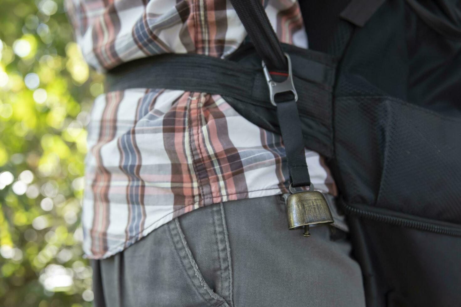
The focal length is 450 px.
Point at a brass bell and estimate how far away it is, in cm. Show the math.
Location: (307, 209)
Endpoints: (287, 206), (331, 213)
Apparent size = √((331 − 287)² + (213 − 206)²) = 45 px
Real size ≈ 4.8 cm
Depth = focal length × real size / apparent size = 450 × 4.8 / 45 = 48.0 cm
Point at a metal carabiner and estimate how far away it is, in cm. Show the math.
Location: (280, 85)
Endpoints: (276, 106), (283, 53)
Apparent size = √((283 − 276)² + (106 − 53)²) = 53 px
Real size ≈ 6.2 cm
Depth = focal length × real size / apparent size = 450 × 6.2 / 53 = 52.6 cm
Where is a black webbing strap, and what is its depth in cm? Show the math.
Location: (294, 143)
Endpoints: (285, 101), (302, 185)
Apparent size = √((302 − 285)² + (185 − 101)²) = 86 px
Real size ≈ 9.6 cm
Depth = focal length × real size / apparent size = 450 × 9.6 / 86 = 50.2 cm
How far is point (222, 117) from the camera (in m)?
0.51
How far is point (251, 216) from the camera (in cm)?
49.4
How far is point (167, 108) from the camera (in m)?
0.52
